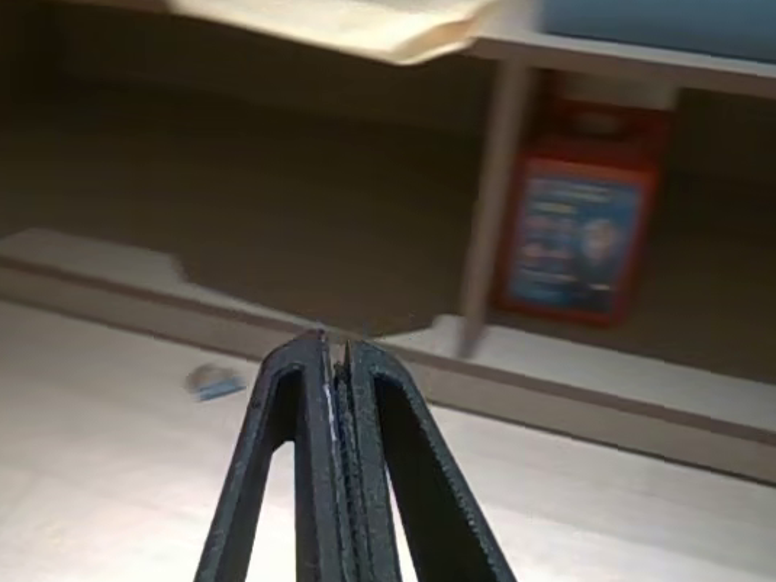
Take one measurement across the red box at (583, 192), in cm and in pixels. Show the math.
Real size ≈ 22.6 cm
Endpoints: (555, 317), (604, 105)
Size in the image = √((604 − 555)² + (317 − 105)²) = 218 px
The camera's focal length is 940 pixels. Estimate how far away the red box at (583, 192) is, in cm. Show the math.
Distance from the camera = focal length × real size ÷ size in the image = 940 × 22.6 ÷ 218 = 97.4 cm
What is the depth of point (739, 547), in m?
0.909
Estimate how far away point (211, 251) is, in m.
1.148
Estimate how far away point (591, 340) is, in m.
1.020
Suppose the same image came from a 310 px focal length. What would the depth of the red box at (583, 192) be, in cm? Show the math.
Distance from the camera = focal length × real size ÷ size in the image = 310 × 22.6 ÷ 218 = 32.1 cm
